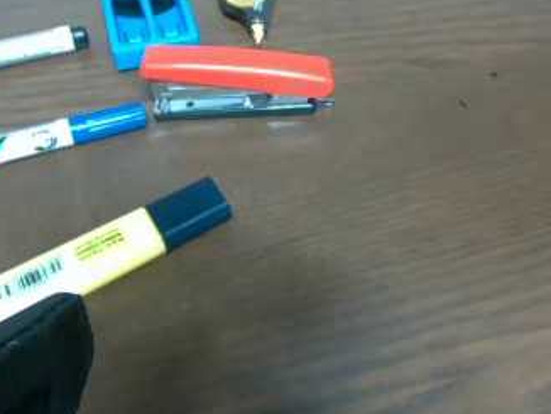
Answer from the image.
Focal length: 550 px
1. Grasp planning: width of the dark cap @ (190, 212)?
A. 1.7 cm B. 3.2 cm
B
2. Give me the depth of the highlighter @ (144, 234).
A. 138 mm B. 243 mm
B
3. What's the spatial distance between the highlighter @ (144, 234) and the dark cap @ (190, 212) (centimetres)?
2.2 cm
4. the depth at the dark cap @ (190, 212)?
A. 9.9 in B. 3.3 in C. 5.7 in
A
